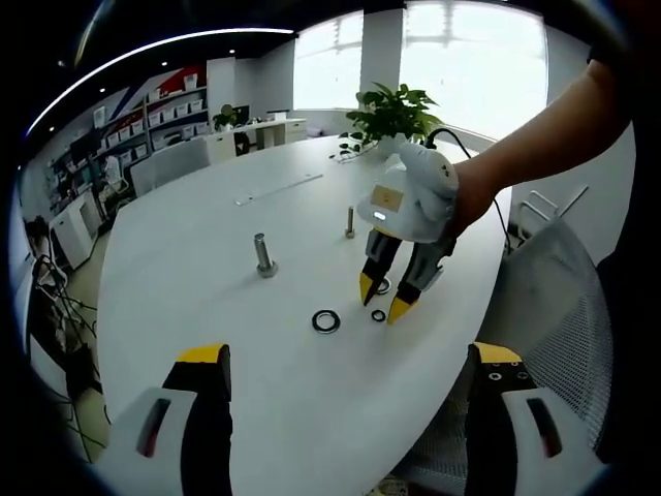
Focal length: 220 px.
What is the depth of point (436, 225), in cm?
15.7
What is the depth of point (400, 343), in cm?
23.7
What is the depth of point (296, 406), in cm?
17.6
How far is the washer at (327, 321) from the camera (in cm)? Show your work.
Physical span ~ 3.4 cm
Edges: (312, 321), (340, 321)
Apparent span = 340 - 312 = 28 px
Distance from the camera = focal length * physical span / apparent span = 220 * 3.4 / 28 = 26.7 cm
